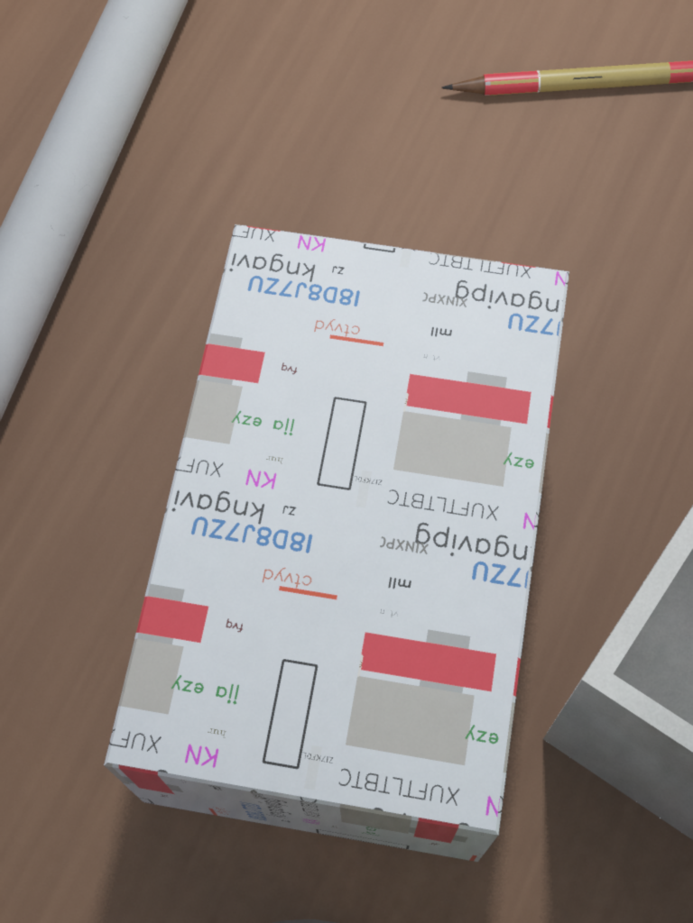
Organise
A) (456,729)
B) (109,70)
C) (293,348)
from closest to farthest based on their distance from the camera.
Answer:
(456,729), (293,348), (109,70)

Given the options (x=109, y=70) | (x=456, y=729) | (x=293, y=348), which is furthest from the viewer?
(x=109, y=70)

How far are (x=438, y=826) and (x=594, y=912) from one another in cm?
7.7

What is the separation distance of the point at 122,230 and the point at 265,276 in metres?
0.101

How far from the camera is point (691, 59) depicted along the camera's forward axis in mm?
475

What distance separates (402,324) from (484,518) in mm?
61

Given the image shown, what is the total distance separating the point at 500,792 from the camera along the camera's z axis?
0.314m

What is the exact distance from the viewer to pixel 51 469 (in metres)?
0.417

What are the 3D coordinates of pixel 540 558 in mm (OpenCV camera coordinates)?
(60, 30, 403)

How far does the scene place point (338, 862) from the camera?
0.369m

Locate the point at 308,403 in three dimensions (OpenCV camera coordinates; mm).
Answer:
(-10, -16, 354)

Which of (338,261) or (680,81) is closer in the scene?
(338,261)

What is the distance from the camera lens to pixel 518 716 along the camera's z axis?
1.261ft

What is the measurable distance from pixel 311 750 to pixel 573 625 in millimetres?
110

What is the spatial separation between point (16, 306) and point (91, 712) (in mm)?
129

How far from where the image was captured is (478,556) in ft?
1.106

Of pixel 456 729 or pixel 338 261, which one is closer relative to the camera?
pixel 456 729

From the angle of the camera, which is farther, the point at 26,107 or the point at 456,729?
the point at 26,107

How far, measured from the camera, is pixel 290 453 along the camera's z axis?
349 millimetres

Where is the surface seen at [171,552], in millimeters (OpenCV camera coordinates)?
(-45, 23, 339)

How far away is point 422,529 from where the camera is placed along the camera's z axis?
340 mm

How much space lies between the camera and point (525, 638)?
1.291 ft

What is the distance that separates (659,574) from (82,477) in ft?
0.613
